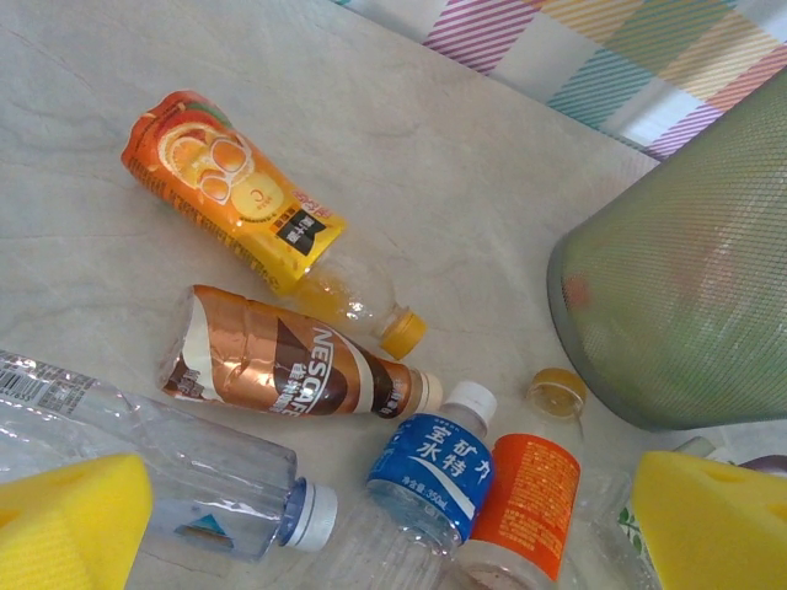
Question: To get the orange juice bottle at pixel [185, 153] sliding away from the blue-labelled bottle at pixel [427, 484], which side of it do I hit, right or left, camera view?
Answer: right

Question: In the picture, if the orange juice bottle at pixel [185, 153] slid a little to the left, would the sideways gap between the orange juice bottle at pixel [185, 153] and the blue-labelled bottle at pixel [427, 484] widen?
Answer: yes

